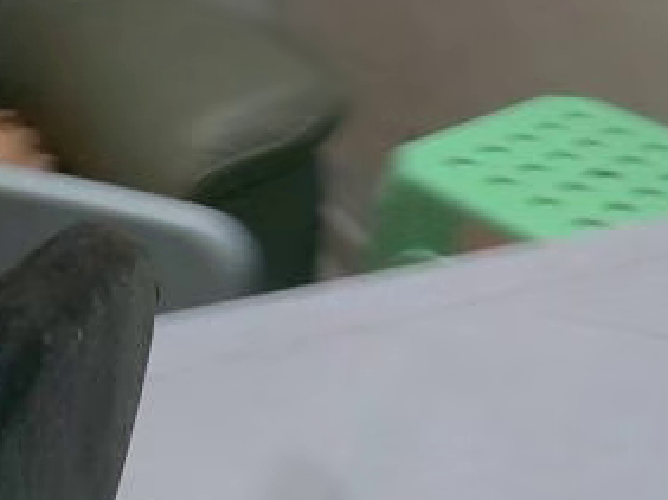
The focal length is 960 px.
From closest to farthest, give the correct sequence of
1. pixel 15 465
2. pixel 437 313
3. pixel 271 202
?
pixel 15 465 → pixel 437 313 → pixel 271 202

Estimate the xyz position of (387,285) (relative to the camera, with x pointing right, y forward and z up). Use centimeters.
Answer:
(1.6, 29.6, -1.1)

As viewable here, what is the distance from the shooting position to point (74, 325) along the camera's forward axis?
0.078m

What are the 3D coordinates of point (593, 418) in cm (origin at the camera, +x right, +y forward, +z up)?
(6.7, 24.8, -4.4)

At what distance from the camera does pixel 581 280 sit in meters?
0.308

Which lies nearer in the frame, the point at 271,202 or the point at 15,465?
the point at 15,465

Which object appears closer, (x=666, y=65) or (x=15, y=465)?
(x=15, y=465)

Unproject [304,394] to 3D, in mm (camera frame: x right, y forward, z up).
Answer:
(-8, 250, -37)

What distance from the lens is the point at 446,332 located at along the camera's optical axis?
278 mm

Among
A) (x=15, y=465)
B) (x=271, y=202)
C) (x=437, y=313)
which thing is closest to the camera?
(x=15, y=465)

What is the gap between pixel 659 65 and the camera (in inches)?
35.21

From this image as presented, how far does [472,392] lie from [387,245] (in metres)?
0.509

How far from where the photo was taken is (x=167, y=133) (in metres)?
0.841

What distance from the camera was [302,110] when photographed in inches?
33.67

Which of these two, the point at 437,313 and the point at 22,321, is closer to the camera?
the point at 22,321

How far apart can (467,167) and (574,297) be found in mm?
455

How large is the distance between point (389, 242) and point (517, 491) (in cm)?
54.0

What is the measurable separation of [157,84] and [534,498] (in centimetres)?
72.4

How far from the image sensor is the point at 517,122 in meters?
0.801

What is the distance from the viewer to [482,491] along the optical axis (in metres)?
0.223

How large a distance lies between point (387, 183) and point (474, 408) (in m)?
0.509

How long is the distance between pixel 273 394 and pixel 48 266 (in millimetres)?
167

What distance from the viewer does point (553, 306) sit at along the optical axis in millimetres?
293
